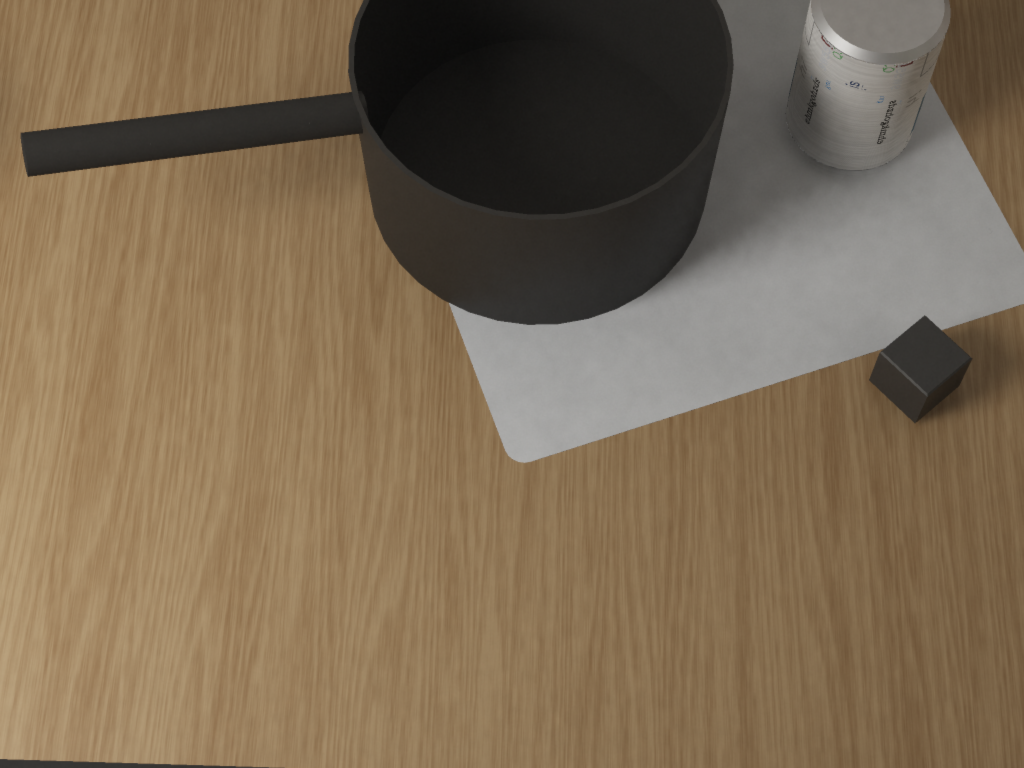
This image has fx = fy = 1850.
The camera is separated from the can located at (863, 78) by 981 mm.
In camera coordinates, the pot located at (496, 143) has a depth of 1067 mm.
The vector from the can located at (863, 78) to the spot at pixel (762, 280) has a length of 125 mm.
Measured from the camera, the block located at (920, 369) is 968 mm away.
Seen from the camera, the spot at pixel (549, 542) lies at a depth of 962 mm.
